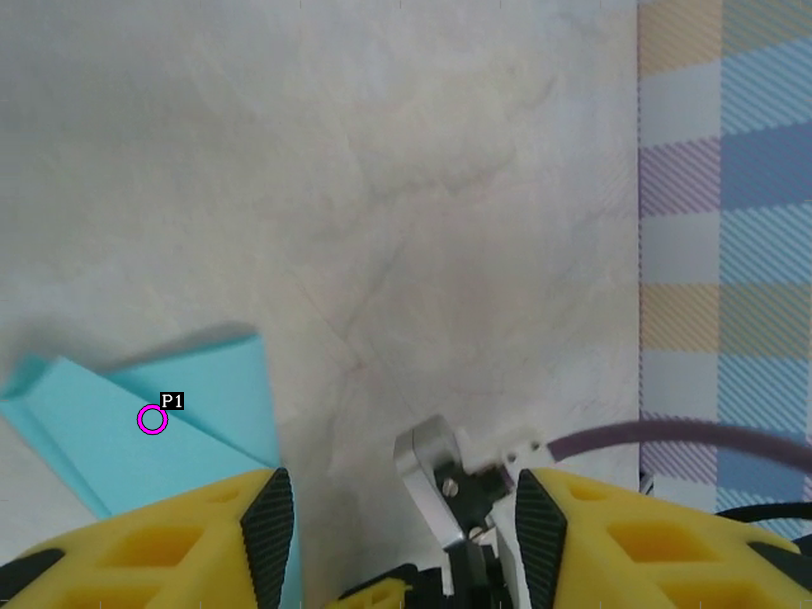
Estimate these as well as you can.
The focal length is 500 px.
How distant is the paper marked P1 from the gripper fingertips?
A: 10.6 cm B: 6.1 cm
A

